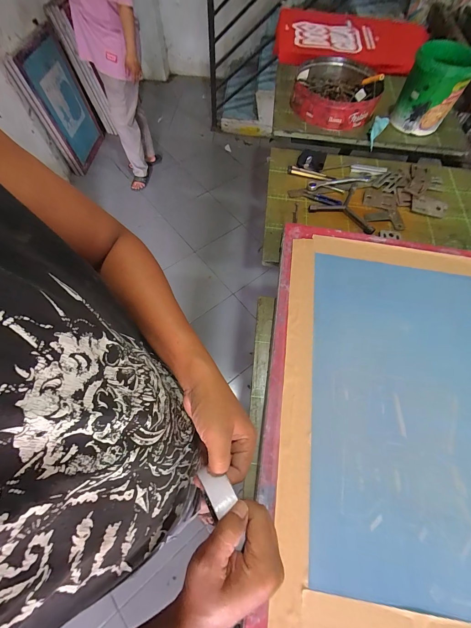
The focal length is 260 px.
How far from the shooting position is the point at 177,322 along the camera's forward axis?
12.41 inches

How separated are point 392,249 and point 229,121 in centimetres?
203.7

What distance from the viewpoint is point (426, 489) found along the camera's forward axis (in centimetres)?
37.9

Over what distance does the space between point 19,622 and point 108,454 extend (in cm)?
9.9

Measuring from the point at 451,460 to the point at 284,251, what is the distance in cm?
44.8

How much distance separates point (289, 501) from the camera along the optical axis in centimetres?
37.2

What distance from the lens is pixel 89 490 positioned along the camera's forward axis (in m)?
0.194

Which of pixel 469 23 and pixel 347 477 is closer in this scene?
pixel 347 477

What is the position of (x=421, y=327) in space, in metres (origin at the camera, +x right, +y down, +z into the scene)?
(0.350, 0.026, 0.490)

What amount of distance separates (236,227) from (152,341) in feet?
5.278

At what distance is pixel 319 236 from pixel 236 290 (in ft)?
3.443

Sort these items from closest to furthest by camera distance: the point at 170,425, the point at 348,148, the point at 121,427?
the point at 121,427
the point at 170,425
the point at 348,148

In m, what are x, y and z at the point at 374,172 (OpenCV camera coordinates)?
(0.369, -0.377, 0.692)

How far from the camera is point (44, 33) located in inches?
54.58

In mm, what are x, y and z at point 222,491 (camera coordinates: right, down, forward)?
(-12, 171, 251)

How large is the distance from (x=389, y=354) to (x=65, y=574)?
49.6 cm

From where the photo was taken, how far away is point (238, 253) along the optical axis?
1.707 m

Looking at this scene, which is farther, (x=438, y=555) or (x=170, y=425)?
(x=438, y=555)

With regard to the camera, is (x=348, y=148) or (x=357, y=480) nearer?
(x=357, y=480)

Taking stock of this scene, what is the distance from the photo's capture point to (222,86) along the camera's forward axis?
2251 mm

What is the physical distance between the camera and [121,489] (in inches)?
8.50

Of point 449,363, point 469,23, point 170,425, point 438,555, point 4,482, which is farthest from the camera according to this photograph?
point 469,23

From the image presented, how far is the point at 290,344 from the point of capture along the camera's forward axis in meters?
0.457
